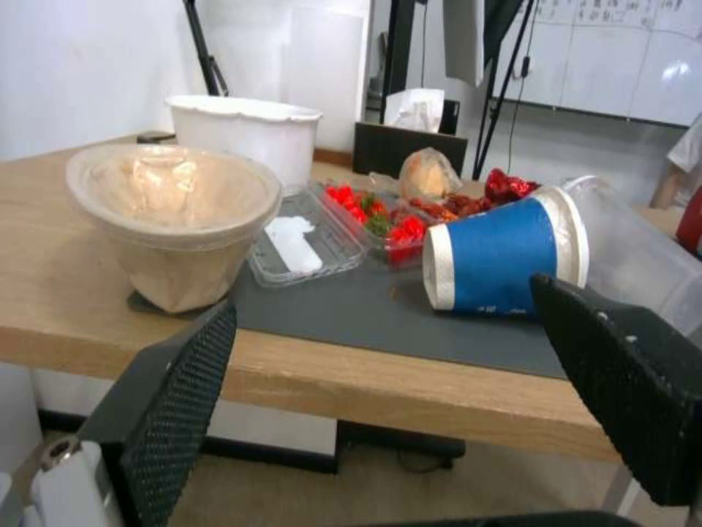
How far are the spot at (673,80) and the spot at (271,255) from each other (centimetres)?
approx 307.9 cm
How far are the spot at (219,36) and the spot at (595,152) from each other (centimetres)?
approx 298.2 cm
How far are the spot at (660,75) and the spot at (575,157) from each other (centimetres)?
approx 60.8 cm
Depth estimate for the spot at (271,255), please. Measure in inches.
About 13.5 in.
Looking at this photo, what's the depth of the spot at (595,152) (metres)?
About 2.752 m.
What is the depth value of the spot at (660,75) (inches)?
Close to 90.8 in.
